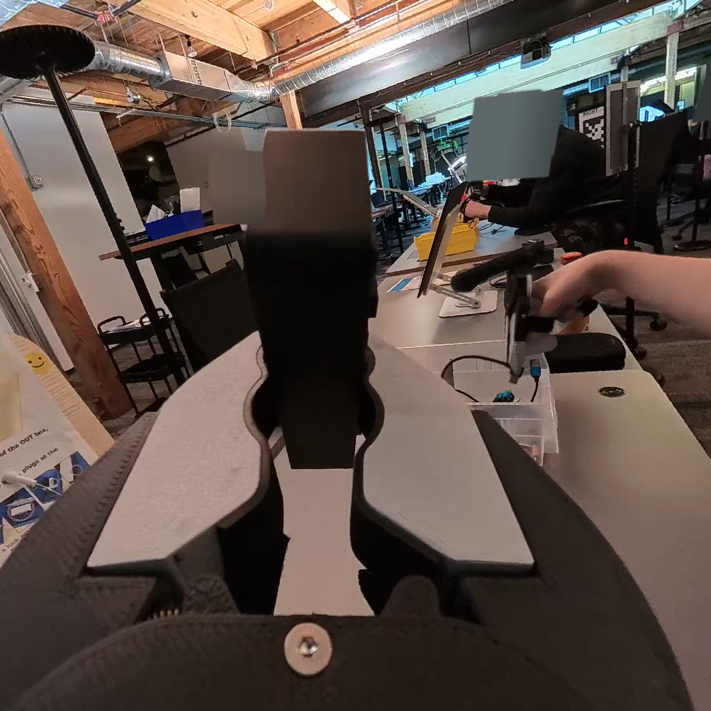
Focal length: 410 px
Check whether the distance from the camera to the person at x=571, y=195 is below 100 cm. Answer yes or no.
no
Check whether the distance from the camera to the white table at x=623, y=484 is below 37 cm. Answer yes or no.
no
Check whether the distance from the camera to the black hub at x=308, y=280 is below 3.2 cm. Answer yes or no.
no
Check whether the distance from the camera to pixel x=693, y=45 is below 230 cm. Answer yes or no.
no
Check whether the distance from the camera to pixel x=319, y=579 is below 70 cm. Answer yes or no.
yes
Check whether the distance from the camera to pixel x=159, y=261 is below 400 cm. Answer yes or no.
yes
